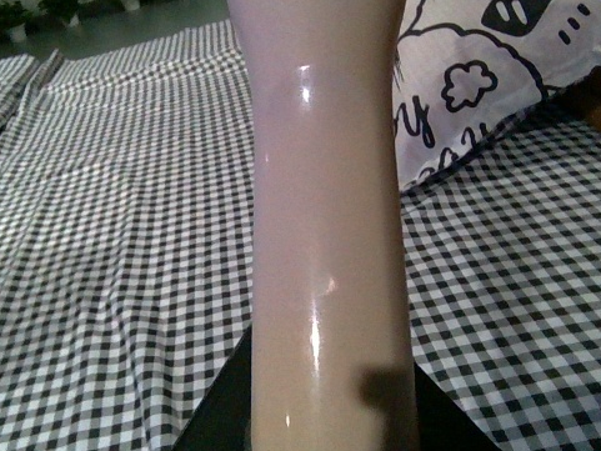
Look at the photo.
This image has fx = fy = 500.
[request] Under 170mm from the camera, the point at [253, 361]? Return a boolean.
[reply] True
[request] I'm trying to figure out if the point at [145, 227] or the point at [120, 139] is closer to the camera. Which?
[reply] The point at [145, 227].
[request] From the camera, how far is the point at [55, 395]? (in millimetres)
[reply] 501mm.
[request] Work out whether the point at [221, 68] or the point at [365, 286] is the more distant one.
[reply] The point at [221, 68].
[request] How much distance separates the camera from the point at [109, 382]? (in millimetres)
[reply] 501mm.
[request] The point at [365, 286] from the point at [55, 395], distance? (in millimetres)
[reply] 532mm.
